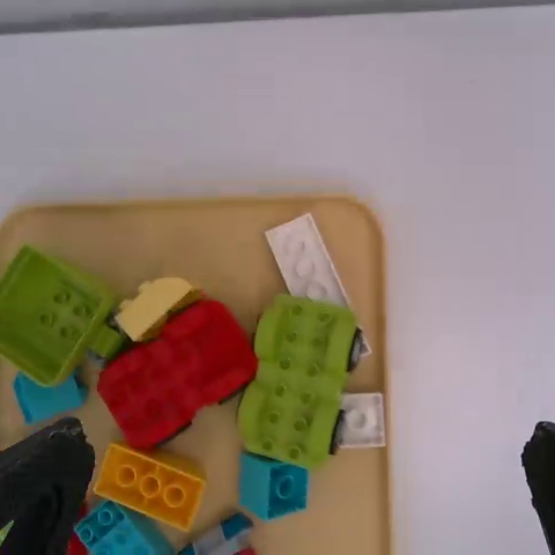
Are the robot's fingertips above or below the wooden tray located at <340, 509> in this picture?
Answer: above
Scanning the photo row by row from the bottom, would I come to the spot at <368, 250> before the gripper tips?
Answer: no
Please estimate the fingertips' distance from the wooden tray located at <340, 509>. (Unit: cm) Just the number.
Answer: 21.5
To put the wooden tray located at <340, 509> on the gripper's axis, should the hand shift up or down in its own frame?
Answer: down
